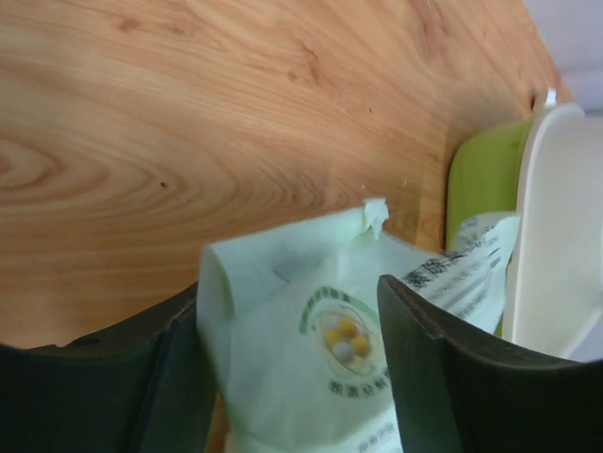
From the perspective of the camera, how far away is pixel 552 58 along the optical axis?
0.646 metres

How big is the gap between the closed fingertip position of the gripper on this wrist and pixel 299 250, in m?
0.014

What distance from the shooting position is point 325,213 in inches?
10.28

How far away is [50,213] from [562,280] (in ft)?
1.232

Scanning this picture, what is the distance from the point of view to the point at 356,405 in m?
0.131

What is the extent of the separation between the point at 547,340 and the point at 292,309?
0.318m

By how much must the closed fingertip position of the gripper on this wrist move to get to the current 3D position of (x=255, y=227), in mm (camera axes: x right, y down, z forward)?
(-30, -20, 68)

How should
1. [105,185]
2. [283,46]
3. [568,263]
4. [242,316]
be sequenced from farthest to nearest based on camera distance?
[568,263] → [283,46] → [105,185] → [242,316]

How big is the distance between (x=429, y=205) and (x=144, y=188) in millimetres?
285

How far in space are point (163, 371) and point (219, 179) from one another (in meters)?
0.138

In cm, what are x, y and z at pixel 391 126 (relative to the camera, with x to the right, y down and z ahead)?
(7.0, -8.6, 30.8)

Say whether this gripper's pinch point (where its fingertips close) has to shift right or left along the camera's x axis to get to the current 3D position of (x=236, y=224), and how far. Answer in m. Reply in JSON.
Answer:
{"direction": "left", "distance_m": 0.039}

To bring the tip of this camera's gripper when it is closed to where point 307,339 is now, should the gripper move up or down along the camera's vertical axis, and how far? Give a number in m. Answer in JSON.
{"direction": "down", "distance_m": 0.021}

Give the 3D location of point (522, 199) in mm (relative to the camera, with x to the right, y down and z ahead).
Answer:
(186, -26, 316)

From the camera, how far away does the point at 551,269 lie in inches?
12.75

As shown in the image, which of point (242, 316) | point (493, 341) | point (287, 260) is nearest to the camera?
point (493, 341)

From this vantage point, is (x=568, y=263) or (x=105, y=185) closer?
(x=105, y=185)

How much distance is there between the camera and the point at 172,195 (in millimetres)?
179

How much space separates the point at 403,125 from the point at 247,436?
0.281 m

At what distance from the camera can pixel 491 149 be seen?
0.351 metres

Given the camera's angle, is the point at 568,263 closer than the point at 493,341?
No

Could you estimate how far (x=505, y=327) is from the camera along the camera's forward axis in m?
0.348

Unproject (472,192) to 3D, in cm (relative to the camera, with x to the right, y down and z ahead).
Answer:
(16.3, -3.6, 36.1)

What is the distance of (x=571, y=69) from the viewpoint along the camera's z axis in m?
0.672

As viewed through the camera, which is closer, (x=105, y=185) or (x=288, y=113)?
(x=105, y=185)

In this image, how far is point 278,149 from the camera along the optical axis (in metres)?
0.223

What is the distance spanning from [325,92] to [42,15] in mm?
158
